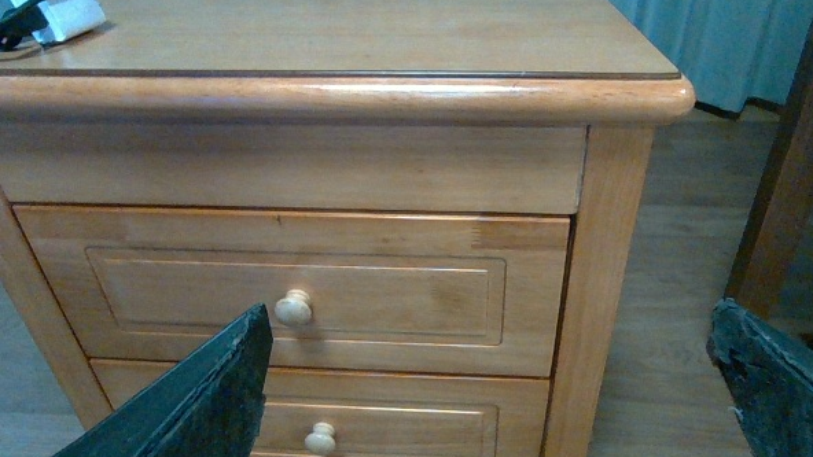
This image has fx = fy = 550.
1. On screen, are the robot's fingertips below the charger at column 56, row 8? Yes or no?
Yes.
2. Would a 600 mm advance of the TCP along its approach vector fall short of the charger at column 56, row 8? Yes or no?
No.
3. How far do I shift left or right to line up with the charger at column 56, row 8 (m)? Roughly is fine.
Left by 0.24 m.
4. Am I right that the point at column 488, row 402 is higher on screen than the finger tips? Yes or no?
No.
